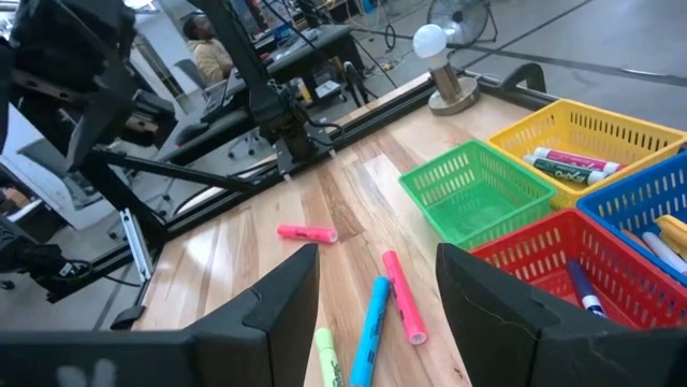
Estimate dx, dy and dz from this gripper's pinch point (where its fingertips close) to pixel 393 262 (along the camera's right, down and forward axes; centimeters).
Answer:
(4.4, 5.8, 28.5)

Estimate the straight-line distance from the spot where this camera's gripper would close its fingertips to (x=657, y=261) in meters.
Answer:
0.24

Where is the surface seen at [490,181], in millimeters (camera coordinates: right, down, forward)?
(183, -18, 438)

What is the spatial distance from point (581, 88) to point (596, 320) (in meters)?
2.57

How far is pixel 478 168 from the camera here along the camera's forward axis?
1.469 ft

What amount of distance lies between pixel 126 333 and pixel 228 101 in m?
1.24

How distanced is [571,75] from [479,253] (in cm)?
255.3

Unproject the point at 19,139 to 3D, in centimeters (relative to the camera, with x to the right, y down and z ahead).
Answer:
(-273.5, -46.9, 290.0)

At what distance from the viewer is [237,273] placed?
21.28 inches

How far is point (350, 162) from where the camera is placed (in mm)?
670

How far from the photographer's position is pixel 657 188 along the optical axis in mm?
295

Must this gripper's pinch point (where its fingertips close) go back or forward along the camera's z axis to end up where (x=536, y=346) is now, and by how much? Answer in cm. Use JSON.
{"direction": "back", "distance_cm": 5.0}

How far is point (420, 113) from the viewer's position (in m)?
0.71

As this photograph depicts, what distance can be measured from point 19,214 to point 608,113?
4648 millimetres

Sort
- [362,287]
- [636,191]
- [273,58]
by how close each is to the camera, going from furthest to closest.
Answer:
[273,58] > [362,287] > [636,191]

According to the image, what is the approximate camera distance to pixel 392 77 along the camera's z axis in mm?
3308

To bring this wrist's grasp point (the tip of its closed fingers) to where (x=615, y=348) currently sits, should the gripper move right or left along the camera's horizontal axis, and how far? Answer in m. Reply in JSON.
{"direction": "right", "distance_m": 0.024}

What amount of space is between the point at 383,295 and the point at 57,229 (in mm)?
4488

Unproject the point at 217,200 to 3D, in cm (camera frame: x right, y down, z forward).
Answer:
(-28.2, 1.2, 77.0)

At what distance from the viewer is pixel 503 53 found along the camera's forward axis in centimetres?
301.0

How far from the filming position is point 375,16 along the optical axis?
5010 millimetres

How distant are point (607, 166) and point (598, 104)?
1.98 m

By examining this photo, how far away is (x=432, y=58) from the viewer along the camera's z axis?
0.61 m

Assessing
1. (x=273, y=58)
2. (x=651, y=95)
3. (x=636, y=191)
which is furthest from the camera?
(x=651, y=95)

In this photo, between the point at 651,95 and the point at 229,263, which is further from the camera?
the point at 651,95

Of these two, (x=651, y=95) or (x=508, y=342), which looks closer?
(x=508, y=342)

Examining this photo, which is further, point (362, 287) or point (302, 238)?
point (302, 238)
